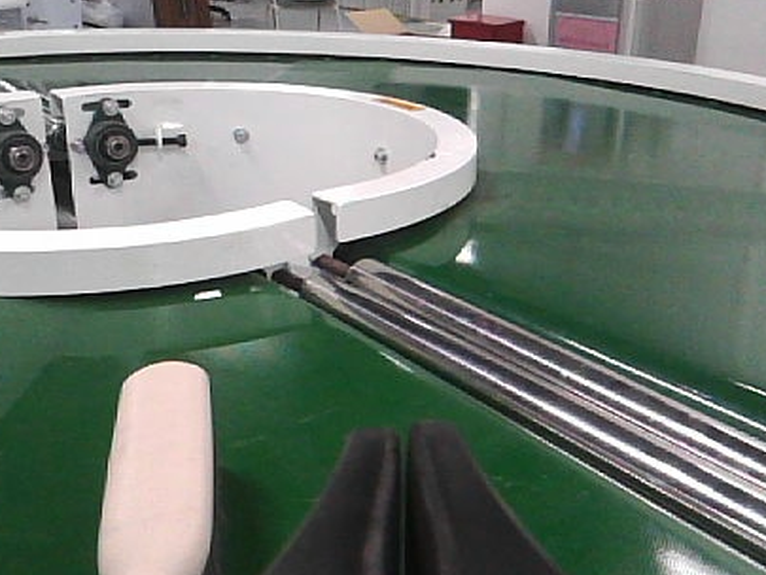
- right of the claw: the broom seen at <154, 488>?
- No
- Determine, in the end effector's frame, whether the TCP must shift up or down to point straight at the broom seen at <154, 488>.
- Down
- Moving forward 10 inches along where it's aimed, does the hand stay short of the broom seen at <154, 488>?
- No
